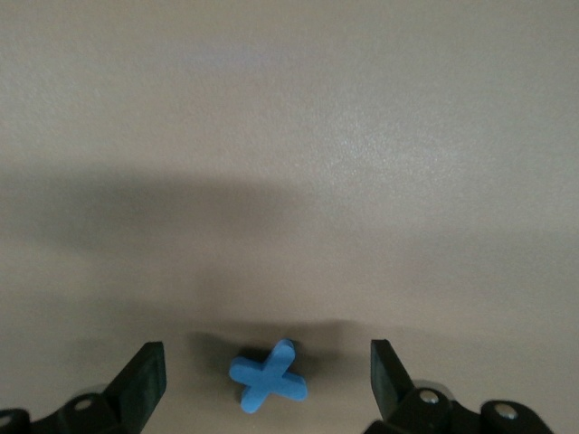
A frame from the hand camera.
camera range to the spot at pixel column 391, row 140 = 16.2 cm.
the spot at pixel column 240, row 286–the spot at pixel column 142, row 132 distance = 8.2 cm.
the spot at pixel column 289, row 208 observed depth = 16.1 cm.
estimated 3D distance, the spot at pixel column 463, row 240 to the spot at pixel column 355, row 246 = 5.3 cm.
the spot at pixel column 142, row 132 range from camera = 15.3 cm.
